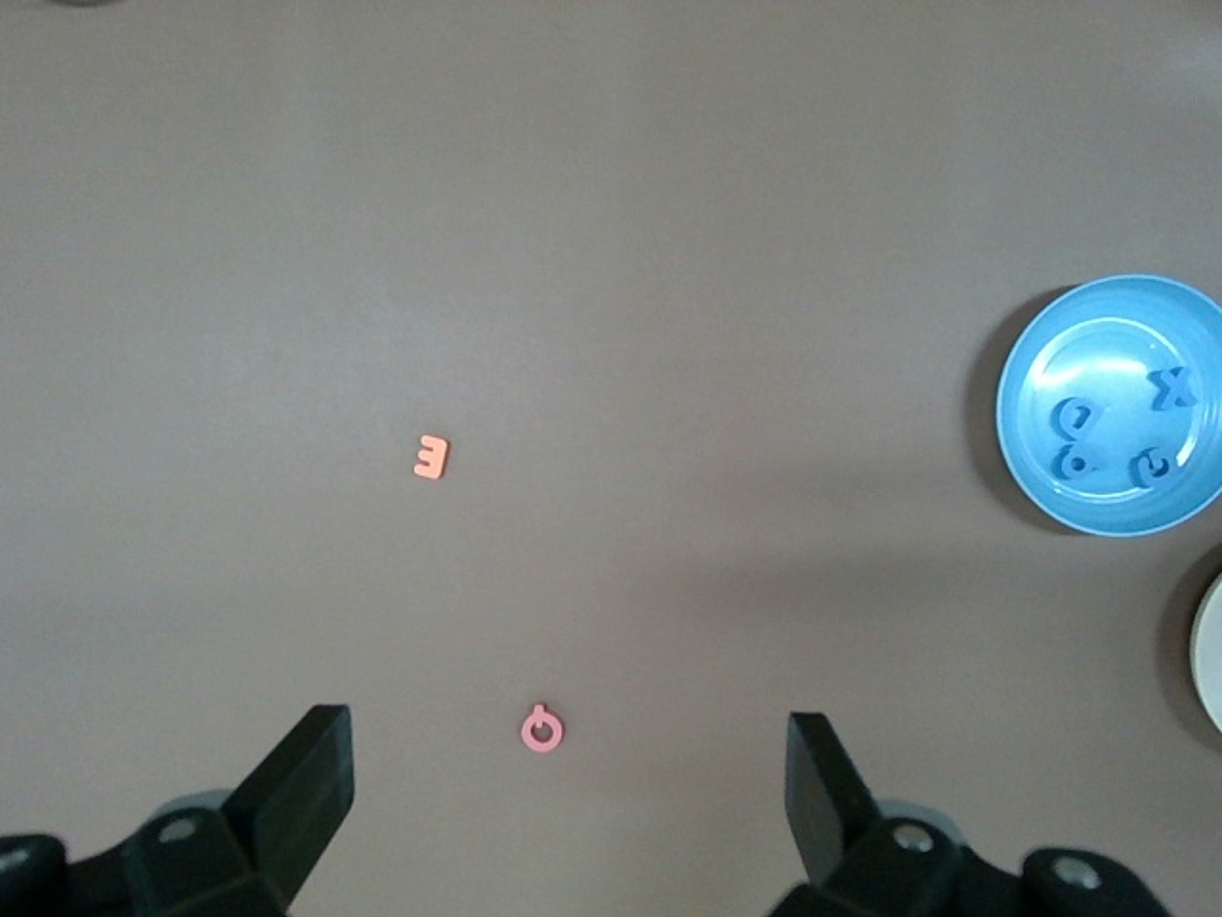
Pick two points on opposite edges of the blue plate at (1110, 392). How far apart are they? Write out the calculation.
Physical size ≈ 19.6 cm
Edge pixels: (1109, 277), (1109, 535)
Size in the image = 535 - 277 = 258 px
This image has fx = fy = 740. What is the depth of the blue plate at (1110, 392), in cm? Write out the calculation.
Distance = focal length * physical size / size in the image = 740 * 19.6 / 258 = 56.2 cm
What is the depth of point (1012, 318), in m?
0.575
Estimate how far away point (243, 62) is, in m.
0.564
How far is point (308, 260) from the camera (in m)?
0.575
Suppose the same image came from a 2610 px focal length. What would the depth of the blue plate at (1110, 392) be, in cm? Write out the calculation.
Distance = focal length * physical size / size in the image = 2610 * 19.6 / 258 = 198.3 cm
